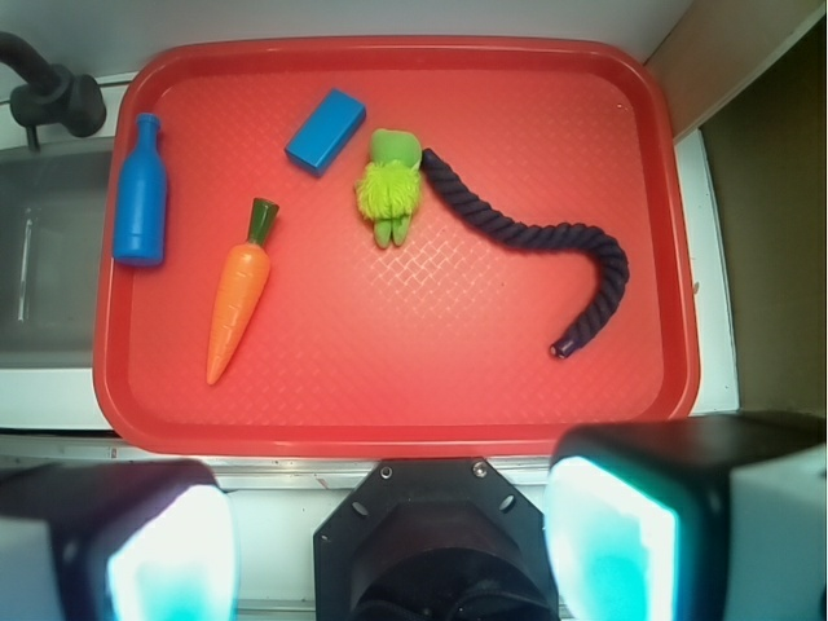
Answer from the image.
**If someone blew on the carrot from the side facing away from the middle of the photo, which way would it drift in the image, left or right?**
Right

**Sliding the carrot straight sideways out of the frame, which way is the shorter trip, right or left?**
Left

